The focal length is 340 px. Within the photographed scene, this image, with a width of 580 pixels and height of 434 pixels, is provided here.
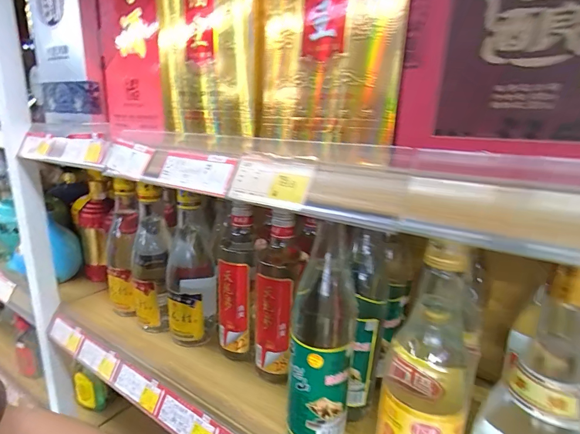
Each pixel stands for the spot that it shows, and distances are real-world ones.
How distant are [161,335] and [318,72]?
458 millimetres

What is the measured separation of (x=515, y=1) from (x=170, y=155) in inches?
11.38

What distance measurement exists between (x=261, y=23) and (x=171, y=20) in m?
0.110

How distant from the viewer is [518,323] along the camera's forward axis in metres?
0.421

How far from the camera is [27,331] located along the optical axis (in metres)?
0.811

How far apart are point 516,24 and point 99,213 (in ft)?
2.270

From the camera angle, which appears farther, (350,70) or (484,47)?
(350,70)

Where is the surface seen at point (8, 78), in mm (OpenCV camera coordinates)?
(-389, -192, 473)

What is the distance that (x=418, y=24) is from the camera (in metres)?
0.225

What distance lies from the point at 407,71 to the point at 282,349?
340 millimetres

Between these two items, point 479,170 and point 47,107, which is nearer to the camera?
point 479,170

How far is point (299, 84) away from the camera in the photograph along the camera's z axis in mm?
296

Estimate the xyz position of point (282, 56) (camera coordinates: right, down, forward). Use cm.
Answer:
(-0.7, -14.1, 30.2)

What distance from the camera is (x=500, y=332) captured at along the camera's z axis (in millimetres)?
438

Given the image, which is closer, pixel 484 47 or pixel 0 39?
pixel 484 47

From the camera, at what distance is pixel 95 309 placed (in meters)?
0.622

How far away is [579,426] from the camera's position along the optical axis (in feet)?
0.706

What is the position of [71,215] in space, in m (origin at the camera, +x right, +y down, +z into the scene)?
(-0.476, -0.003, 0.749)

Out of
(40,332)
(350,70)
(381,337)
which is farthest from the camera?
(40,332)

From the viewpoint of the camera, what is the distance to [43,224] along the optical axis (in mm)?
544

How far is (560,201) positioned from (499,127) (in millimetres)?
62

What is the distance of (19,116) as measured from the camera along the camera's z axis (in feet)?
1.593

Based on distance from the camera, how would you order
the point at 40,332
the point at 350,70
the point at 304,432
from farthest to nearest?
the point at 40,332
the point at 304,432
the point at 350,70
